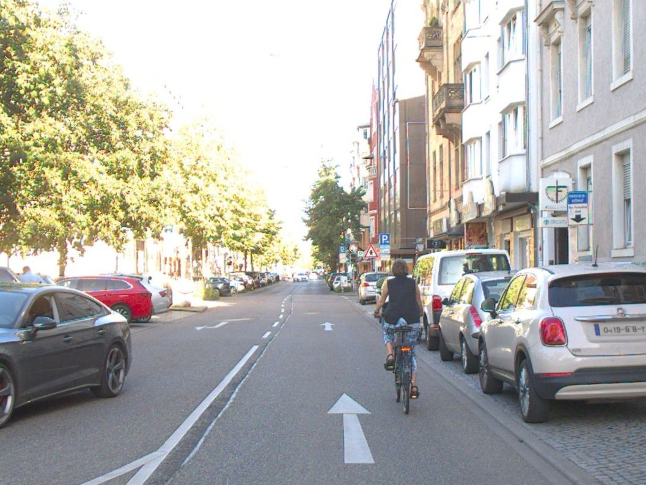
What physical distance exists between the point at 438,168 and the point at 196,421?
43.1 meters

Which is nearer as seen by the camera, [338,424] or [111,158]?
[338,424]

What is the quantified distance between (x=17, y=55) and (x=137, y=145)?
617 inches

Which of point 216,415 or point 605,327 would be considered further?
point 216,415

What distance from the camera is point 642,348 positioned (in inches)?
380

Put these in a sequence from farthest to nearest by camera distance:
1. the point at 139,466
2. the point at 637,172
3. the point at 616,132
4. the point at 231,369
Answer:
the point at 616,132 → the point at 637,172 → the point at 231,369 → the point at 139,466

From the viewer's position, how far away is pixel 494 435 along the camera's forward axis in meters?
9.46

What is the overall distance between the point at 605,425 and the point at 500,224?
26.2 meters

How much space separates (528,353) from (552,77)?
18.3 m

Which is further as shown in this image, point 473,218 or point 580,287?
point 473,218

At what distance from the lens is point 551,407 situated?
10.1 metres

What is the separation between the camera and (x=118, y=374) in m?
12.6

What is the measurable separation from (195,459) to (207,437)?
1017 millimetres

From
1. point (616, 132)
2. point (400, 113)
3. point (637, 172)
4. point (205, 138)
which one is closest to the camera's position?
point (637, 172)

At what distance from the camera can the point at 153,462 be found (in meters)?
8.03

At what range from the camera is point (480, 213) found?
3407 cm

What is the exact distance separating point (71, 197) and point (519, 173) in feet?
54.8

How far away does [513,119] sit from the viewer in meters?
31.3

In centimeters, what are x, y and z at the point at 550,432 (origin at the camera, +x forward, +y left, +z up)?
(937, -219, -174)

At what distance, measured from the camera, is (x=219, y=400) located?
39.0 feet

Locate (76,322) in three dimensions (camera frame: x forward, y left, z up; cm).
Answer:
(1163, 289, -90)

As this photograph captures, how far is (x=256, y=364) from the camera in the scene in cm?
1702

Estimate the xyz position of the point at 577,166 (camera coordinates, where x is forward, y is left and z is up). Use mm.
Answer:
(24823, -6427, 1826)
